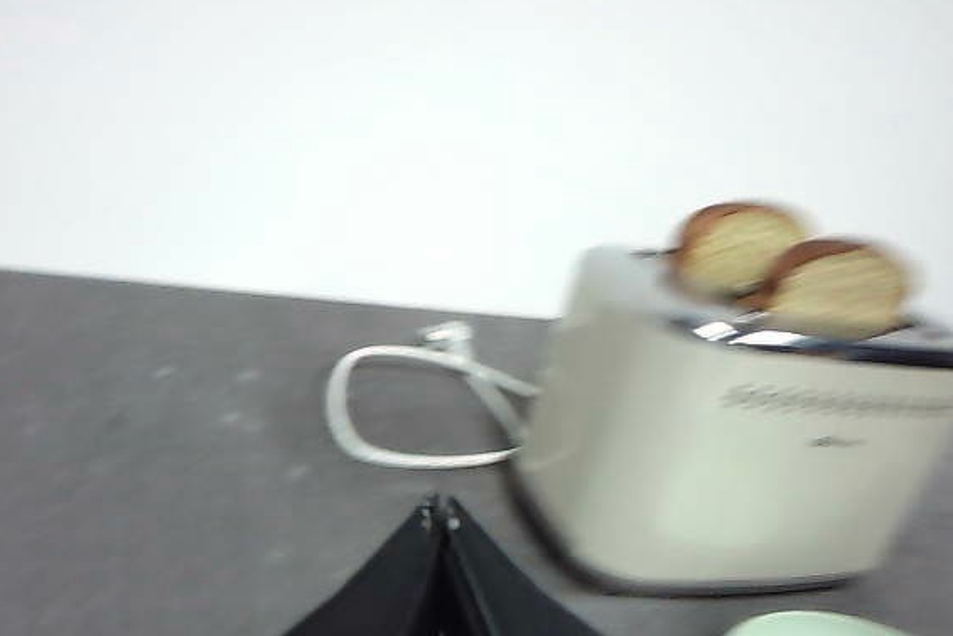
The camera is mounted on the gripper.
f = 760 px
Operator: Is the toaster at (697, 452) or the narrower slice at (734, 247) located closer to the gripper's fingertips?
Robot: the toaster
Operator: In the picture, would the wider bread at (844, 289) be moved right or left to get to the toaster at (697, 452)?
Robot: left
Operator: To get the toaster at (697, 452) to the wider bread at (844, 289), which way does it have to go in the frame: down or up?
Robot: up
